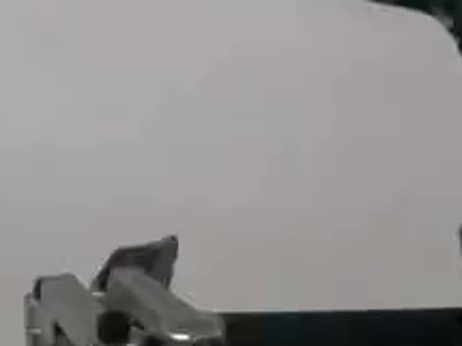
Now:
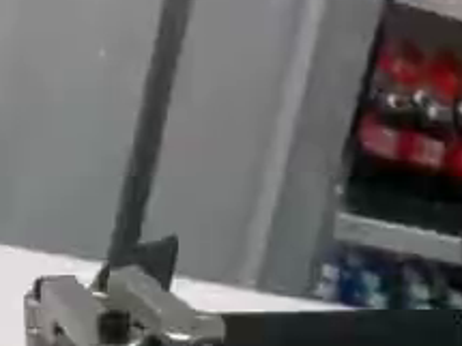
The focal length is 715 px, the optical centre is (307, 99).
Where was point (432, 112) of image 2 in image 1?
out of view
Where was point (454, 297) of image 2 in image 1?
out of view
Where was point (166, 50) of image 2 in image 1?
out of view
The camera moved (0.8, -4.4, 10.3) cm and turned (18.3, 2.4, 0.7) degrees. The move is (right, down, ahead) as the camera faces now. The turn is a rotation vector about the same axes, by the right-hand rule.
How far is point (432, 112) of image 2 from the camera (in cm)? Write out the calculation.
In image 1: out of view, so can't triangulate
Estimated depth ≈ 105.8 cm
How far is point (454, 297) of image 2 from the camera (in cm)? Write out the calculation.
In image 1: out of view, so can't triangulate
Estimated depth ≈ 119.6 cm
